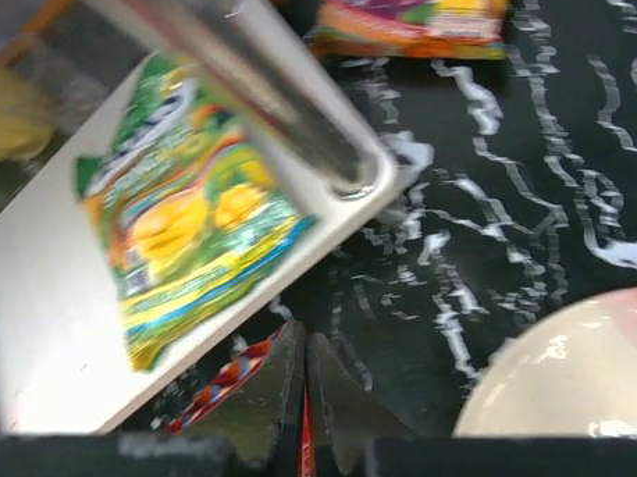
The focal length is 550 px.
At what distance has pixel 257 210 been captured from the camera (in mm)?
276

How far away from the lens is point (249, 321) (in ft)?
1.23

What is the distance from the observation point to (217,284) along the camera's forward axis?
0.922ft

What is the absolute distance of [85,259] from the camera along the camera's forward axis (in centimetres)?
36.5

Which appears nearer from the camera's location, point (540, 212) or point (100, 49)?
point (540, 212)

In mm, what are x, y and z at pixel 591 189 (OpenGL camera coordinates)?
(149, 26, -300)

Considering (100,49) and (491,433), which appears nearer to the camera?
(491,433)

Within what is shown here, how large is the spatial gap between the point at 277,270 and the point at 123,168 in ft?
0.38

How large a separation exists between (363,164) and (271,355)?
168mm

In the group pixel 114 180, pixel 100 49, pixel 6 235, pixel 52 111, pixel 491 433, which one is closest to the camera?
pixel 491 433

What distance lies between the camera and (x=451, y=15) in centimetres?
33.0

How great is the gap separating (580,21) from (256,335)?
27.8 cm

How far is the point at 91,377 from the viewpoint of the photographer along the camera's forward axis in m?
0.34

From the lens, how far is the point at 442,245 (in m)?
0.33

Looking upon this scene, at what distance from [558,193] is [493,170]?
0.04 meters

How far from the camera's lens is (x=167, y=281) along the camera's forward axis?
288 mm

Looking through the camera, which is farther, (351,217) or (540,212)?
(540,212)

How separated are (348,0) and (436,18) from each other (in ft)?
0.21

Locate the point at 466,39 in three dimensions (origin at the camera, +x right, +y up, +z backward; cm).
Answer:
(8.6, 11.6, -32.6)

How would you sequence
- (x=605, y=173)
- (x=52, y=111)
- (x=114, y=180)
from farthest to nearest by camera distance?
(x=52, y=111)
(x=114, y=180)
(x=605, y=173)

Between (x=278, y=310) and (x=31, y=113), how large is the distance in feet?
0.89

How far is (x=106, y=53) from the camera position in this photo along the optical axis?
50.0 centimetres

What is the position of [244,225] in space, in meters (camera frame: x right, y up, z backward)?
(-0.038, 0.006, -0.277)
